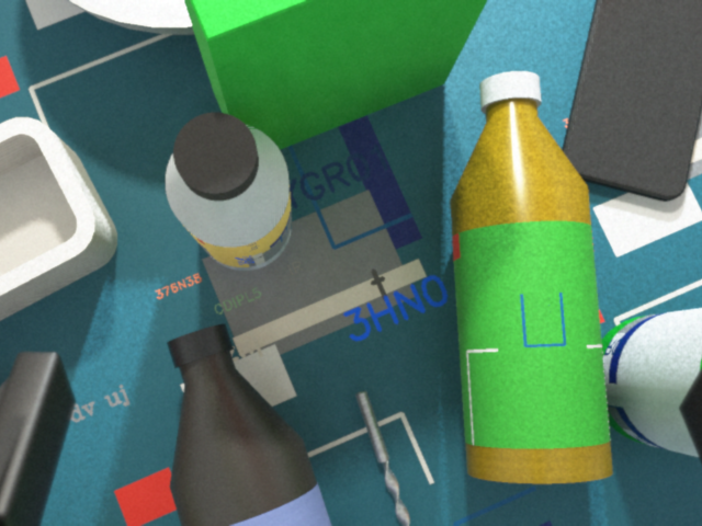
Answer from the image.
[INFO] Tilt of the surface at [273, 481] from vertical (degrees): 60
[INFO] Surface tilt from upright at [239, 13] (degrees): 90
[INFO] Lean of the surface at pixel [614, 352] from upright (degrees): 0
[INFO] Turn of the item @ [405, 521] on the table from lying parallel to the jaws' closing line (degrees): 71
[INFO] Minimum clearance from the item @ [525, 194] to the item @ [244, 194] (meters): 0.081
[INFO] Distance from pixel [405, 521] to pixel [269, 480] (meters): 0.094
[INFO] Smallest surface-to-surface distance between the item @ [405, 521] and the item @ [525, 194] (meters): 0.038
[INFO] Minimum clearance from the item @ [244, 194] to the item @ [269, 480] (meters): 0.031
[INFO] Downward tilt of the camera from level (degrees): 82
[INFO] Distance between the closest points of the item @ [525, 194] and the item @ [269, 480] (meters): 0.070
